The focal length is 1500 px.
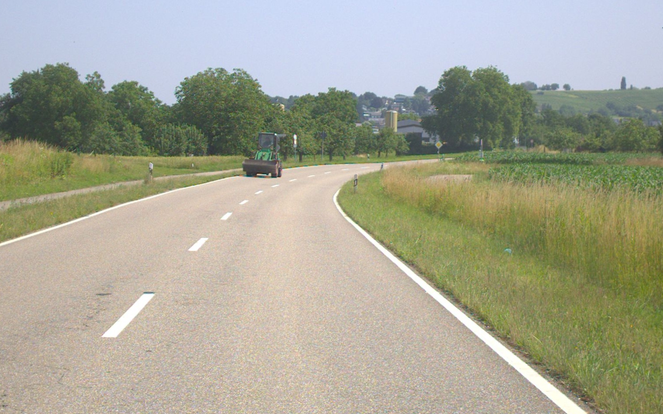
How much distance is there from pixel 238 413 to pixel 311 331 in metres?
4.53

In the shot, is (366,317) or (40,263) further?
(40,263)

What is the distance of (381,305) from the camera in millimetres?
15959

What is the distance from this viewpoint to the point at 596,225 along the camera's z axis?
20.4 metres

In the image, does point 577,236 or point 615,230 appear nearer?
point 615,230

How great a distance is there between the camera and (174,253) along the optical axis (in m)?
23.4

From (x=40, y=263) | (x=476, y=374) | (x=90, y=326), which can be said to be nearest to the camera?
(x=476, y=374)

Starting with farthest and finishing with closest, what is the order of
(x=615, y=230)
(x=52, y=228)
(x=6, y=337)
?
1. (x=52, y=228)
2. (x=615, y=230)
3. (x=6, y=337)

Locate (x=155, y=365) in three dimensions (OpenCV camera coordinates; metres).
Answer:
(-1.28, 1.15, 11.00)

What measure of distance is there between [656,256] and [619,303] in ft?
5.54

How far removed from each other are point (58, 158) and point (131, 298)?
50581 millimetres

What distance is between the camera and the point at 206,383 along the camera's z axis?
10.1 m

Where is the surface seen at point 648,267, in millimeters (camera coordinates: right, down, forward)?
(3514, 668, 16750)

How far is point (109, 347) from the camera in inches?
471

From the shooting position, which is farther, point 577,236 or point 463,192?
point 463,192

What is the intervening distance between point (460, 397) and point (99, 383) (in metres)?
2.41

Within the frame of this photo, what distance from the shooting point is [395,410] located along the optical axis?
30.1 feet

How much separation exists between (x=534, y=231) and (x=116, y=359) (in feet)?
48.2

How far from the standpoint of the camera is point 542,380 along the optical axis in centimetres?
1053

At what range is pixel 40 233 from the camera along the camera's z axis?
2774cm

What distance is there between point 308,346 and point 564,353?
220 centimetres

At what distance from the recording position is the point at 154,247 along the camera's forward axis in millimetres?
24636

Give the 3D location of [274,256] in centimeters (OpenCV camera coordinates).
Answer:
(-87, 76, 2323)
